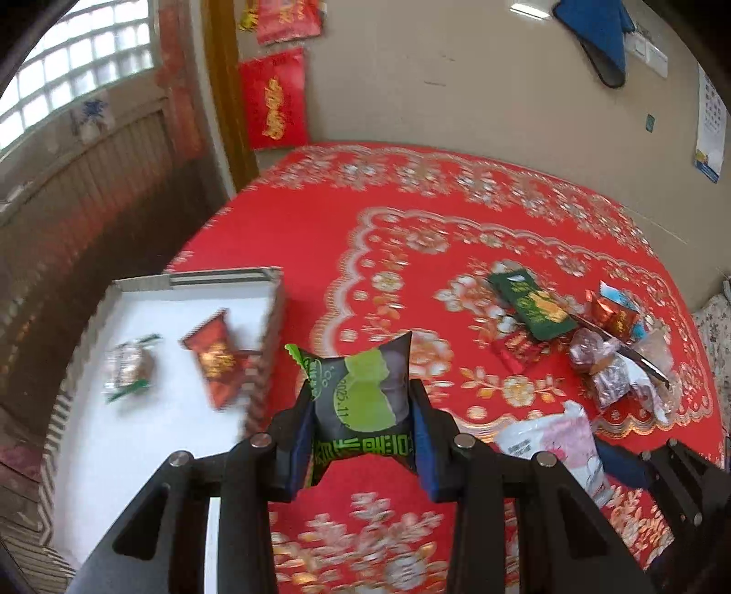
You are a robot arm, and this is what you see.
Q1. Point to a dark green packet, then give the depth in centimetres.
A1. (535,306), 22.0 cm

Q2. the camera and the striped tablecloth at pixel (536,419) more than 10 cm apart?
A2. I can't find the striped tablecloth in this picture.

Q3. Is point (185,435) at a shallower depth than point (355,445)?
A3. no

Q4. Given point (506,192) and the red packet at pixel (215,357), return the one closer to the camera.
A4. the red packet at pixel (215,357)

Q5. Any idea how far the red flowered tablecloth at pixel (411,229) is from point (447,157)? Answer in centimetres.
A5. 30.8 cm

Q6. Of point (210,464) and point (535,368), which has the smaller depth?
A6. point (210,464)

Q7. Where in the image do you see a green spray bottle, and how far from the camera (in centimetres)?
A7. I can't spot any green spray bottle.

